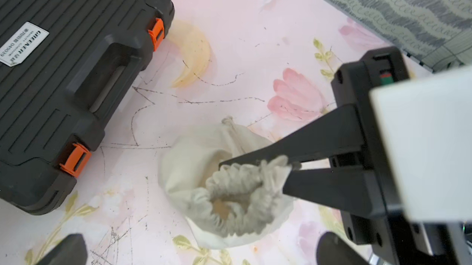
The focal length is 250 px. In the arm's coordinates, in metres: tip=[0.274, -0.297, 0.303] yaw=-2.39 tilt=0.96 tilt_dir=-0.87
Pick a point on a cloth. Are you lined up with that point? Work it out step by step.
Cloth: pixel (232, 201)
Going straight down, the gripper lands at: (188, 248)
Gap right in the picture ≈ 0.018 m
Gap up in the picture ≈ 0.021 m
Picture right, in the arm's axes = (cos(yaw), sin(yaw)) = (cos(-2.39), sin(-2.39)) = (-0.731, -0.683)
Picture up, in the arm's axes = (-sin(yaw), cos(yaw)) = (0.683, -0.731)
Move = gap right × picture right + gap up × picture up = 0.018 × (-0.731, -0.683) + 0.021 × (0.683, -0.731) = (0.001, -0.028) m
New position = tip + move = (0.274, -0.297) + (0.001, -0.028) = (0.275, -0.325) m
Distance to move = √(0.001² + (-0.028)²) = 0.028 m
Lined up (within 0.02 m)? 0.028 ≥ 0.02, so no
